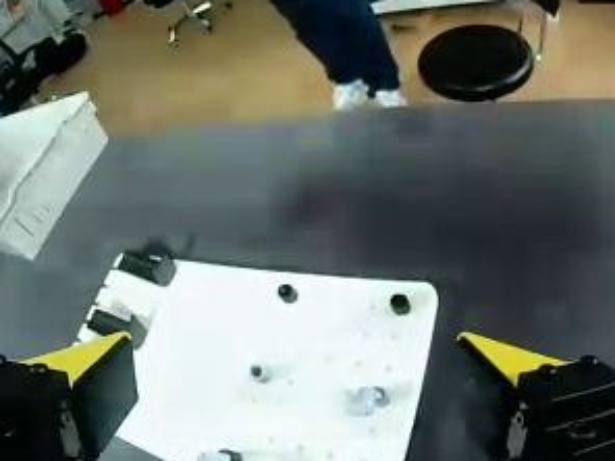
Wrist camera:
<question>Pixel (312,237) farther than pixel (516,287) by in centimeters? Just the number.</question>
<answer>8.7</answer>
<question>what's the real distance pixel (385,9) to the board at (314,300)
Measure in centimeters. Just the number.</question>
<answer>181.5</answer>
<question>In this image, is the board at (314,300) over 50 cm away from the camera?</question>
<answer>no</answer>
<question>Depth comparison between pixel (589,337) and pixel (516,165): which is farther?</question>
<answer>pixel (516,165)</answer>
<question>Given 40 cm, is pixel (152,356) nearer the camera than that?</question>
<answer>yes</answer>
<question>Give me the depth of pixel (385,9). Measure in centimeters. Just the number.</question>
<answer>175.8</answer>
<question>Estimate how far from the lens pixel (520,144) is. Measure in centimeters. Just the number.</question>
<answer>31.6</answer>
<question>Pixel (152,356) and pixel (516,165): distance in centimeters? Just the number.</question>
<answer>31.6</answer>
